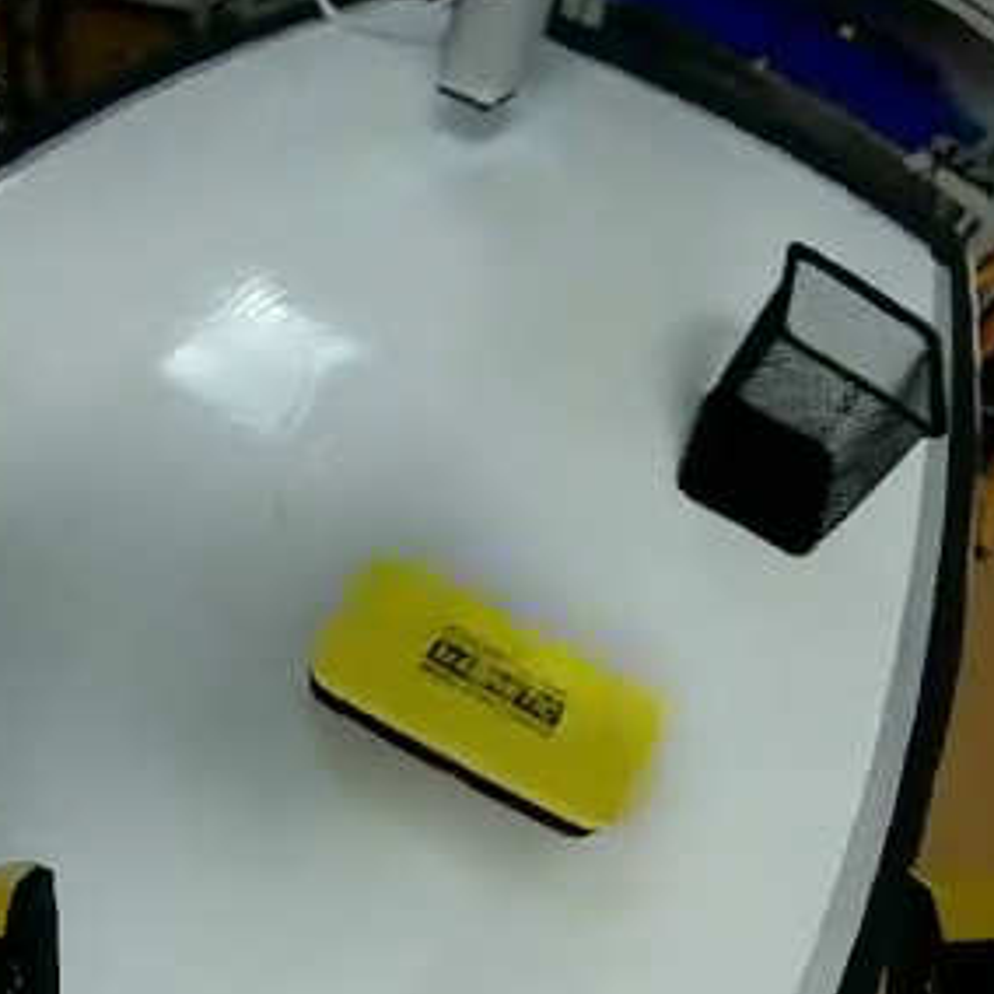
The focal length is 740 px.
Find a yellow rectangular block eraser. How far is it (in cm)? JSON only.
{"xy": [421, 659], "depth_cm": 22.5}
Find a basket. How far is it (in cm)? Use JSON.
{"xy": [831, 386], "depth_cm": 23.2}
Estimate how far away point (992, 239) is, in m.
1.594
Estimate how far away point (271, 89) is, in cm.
43.1
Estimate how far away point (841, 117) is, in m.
1.342
